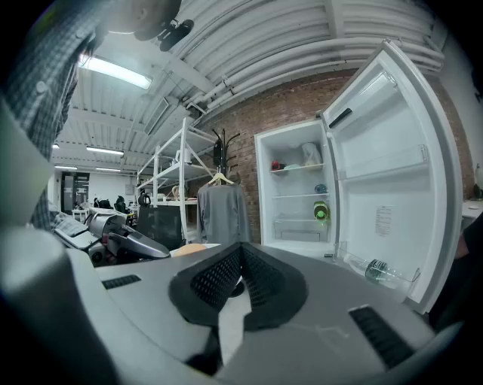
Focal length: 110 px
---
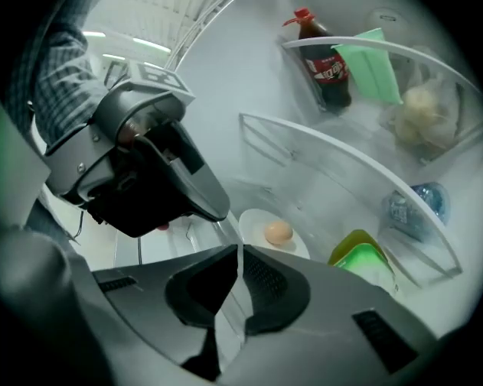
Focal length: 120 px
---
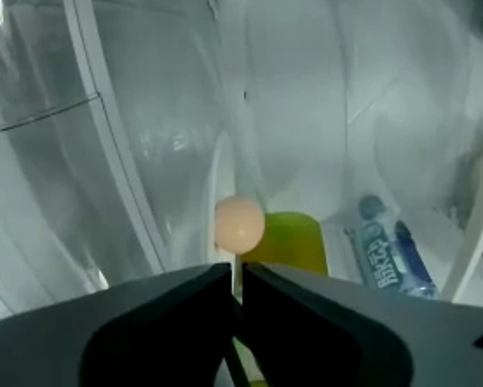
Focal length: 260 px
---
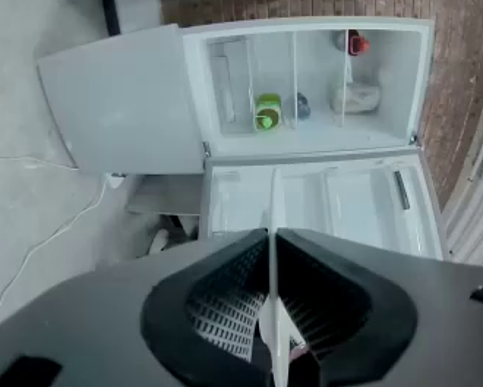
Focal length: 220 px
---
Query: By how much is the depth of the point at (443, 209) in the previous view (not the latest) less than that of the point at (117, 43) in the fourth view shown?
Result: 10.0 cm.
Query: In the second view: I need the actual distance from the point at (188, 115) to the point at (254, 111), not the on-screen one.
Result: About 14.1 cm.
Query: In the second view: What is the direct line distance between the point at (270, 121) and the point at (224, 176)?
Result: About 18.7 cm.
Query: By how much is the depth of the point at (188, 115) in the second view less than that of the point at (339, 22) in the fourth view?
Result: 28.1 cm.
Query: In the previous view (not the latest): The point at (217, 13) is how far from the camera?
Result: About 27.9 cm.
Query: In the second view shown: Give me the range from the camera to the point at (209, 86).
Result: About 15.6 cm.
